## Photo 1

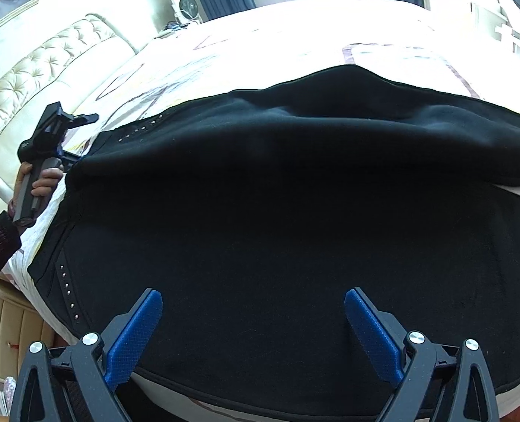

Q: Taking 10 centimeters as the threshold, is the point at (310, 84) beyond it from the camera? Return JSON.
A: {"answer": true}
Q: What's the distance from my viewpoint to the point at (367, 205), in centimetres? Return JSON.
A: {"answer_cm": 14.0}
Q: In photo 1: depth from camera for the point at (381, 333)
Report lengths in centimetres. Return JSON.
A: {"answer_cm": 6.8}
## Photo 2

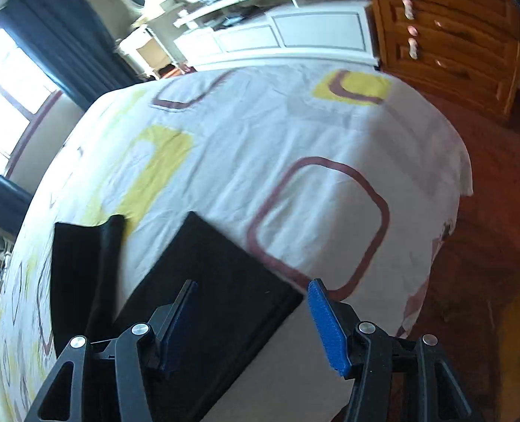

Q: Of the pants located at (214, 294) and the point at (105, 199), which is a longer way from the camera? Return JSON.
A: {"answer": "point at (105, 199)"}
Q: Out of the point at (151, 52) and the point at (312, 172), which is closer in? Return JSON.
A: {"answer": "point at (312, 172)"}
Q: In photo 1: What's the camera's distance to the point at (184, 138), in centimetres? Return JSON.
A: {"answer_cm": 17.8}
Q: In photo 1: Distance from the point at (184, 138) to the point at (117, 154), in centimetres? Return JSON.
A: {"answer_cm": 10.0}
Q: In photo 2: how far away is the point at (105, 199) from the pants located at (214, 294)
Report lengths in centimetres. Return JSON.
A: {"answer_cm": 27.7}
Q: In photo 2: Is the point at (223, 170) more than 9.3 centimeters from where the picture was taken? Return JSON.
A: {"answer": true}
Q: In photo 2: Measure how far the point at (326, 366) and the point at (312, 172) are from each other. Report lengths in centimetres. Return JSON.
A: {"answer_cm": 14.0}
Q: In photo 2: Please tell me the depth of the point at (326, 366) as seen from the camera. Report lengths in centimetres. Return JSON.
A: {"answer_cm": 10.9}
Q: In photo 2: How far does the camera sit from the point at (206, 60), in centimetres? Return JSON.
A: {"answer_cm": 134.6}
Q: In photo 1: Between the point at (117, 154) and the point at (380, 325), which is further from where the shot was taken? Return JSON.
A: {"answer": "point at (117, 154)"}
